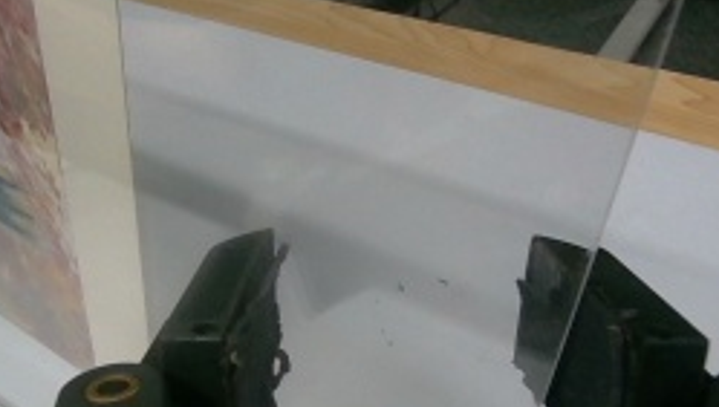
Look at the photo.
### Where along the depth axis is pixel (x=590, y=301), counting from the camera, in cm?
8.4 centimeters

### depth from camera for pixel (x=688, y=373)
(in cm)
7.4 centimeters

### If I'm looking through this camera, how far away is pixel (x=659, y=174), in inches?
11.4 inches

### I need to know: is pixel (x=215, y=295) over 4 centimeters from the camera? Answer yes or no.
Yes

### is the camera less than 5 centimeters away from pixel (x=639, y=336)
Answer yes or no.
No

